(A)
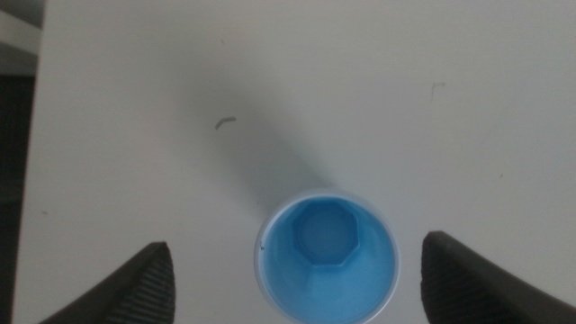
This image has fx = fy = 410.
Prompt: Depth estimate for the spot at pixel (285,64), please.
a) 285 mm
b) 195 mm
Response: a)

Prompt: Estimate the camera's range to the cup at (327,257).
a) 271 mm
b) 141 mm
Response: a)

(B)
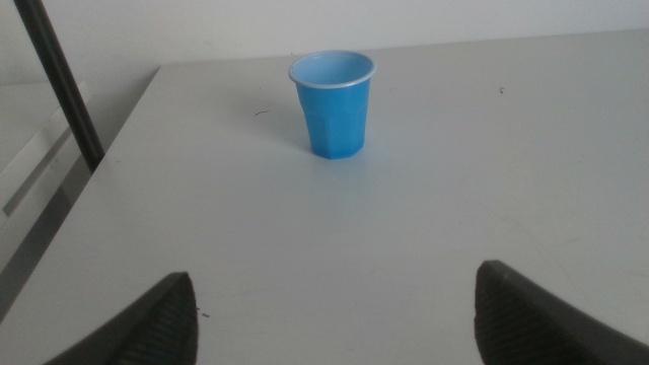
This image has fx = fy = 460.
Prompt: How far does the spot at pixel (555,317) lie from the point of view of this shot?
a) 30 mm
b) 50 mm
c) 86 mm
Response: c)

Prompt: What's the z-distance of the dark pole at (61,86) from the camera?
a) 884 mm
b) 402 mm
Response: b)

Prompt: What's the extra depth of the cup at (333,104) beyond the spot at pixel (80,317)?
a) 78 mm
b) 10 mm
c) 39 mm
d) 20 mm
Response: a)

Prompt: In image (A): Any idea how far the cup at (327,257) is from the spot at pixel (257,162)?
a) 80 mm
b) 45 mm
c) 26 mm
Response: a)

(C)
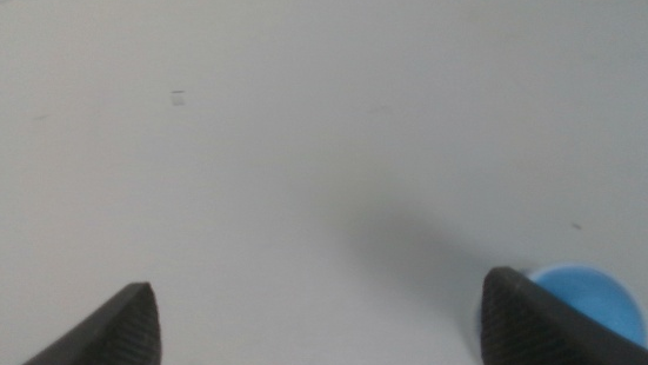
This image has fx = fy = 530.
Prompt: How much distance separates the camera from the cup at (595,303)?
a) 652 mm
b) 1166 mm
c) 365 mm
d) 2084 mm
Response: c)

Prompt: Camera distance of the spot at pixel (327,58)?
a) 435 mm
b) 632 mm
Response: a)

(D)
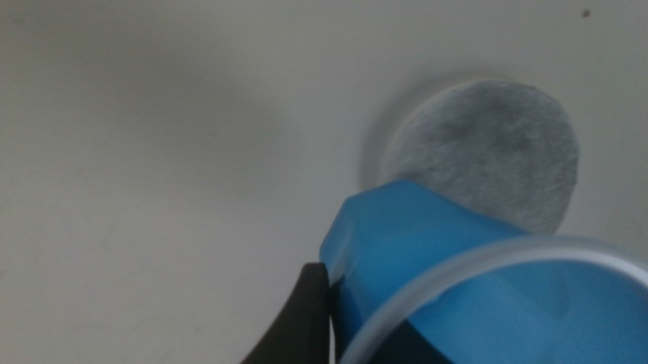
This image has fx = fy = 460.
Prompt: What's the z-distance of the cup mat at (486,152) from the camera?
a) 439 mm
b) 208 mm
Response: b)

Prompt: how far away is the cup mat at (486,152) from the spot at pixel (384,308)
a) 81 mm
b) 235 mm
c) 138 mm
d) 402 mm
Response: c)

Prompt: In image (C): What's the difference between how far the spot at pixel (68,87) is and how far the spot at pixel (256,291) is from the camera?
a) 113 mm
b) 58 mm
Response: b)

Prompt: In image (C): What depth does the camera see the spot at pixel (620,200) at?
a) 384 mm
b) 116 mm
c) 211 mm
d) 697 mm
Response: a)

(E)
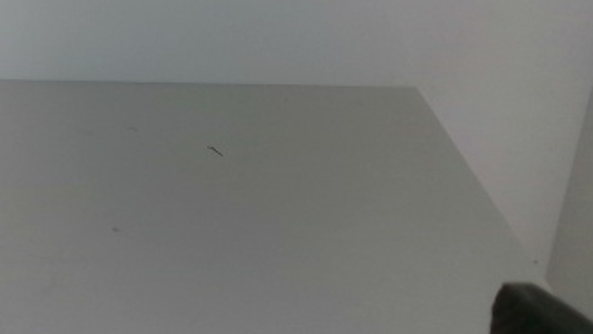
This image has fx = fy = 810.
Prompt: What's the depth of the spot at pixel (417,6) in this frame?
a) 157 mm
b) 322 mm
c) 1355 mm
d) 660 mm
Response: d)

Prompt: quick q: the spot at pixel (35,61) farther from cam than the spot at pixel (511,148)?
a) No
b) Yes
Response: a)

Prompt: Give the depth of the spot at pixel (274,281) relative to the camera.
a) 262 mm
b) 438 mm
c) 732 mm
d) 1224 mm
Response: b)

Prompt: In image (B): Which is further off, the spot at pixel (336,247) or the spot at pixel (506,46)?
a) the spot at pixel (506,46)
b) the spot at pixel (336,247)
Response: a)

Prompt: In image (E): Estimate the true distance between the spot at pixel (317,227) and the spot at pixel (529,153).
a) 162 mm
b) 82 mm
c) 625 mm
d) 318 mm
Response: d)

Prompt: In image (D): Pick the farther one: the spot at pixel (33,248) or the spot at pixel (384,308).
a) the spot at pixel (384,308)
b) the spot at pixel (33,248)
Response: b)

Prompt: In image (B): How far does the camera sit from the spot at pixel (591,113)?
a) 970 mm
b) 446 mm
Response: b)

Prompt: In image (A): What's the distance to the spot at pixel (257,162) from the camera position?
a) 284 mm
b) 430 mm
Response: a)

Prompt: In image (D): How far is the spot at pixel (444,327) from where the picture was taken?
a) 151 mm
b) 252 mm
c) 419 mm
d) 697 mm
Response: a)

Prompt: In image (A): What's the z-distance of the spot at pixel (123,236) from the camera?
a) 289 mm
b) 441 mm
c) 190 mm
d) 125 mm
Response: a)

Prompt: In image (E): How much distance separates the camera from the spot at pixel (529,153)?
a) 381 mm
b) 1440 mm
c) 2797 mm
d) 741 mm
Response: d)

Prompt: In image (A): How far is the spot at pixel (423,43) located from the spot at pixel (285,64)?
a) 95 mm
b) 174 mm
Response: a)

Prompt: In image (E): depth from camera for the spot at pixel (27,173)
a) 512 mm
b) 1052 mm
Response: a)

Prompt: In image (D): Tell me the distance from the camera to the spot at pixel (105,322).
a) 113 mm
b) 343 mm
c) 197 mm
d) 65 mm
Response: c)

